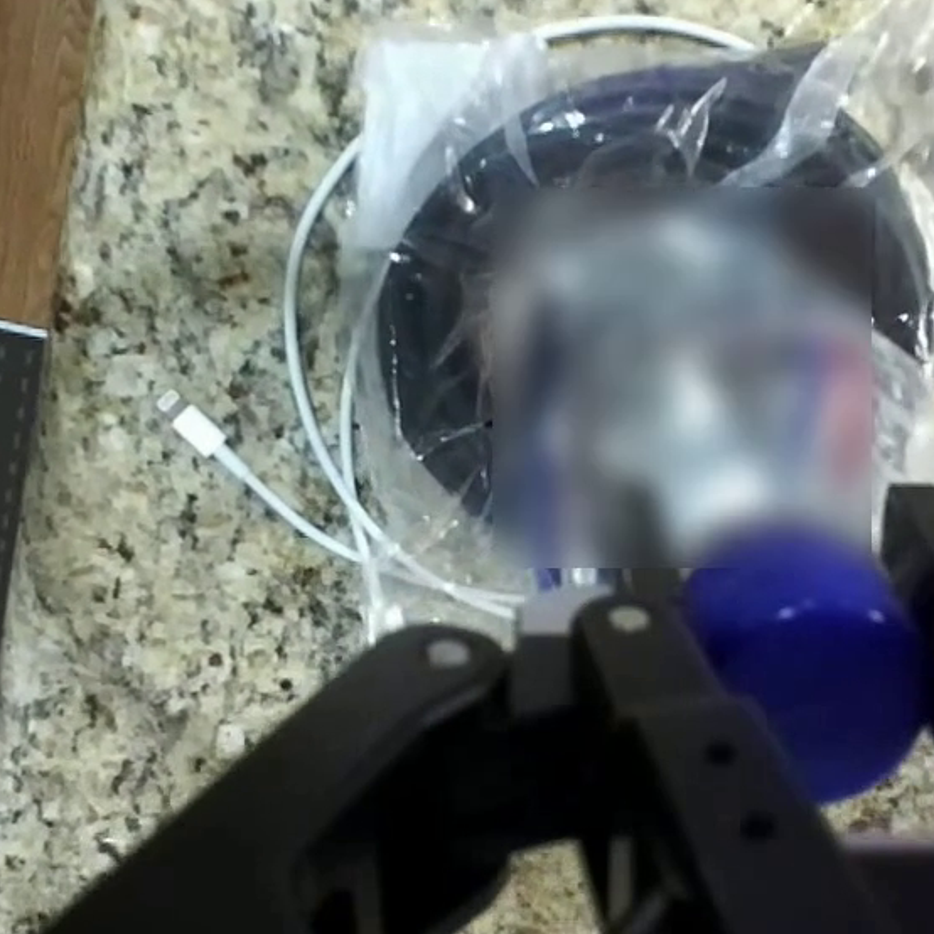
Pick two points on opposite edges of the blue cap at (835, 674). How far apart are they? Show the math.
Physical span ~ 3.3 cm
Opposite edges: (739, 542), (899, 761)
Apparent span = sqrt((899 - 739)**2 + (761 - 542)**2) = 271 px
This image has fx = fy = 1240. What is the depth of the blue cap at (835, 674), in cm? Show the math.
Distance from the camera = focal length * physical span / apparent span = 1240 * 3.3 / 271 = 15.1 cm
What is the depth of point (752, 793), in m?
0.093
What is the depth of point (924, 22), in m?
0.302
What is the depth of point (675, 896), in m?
0.085
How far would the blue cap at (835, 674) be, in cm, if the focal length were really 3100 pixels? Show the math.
Distance from the camera = focal length * physical span / apparent span = 3100 * 3.3 / 271 = 37.7 cm
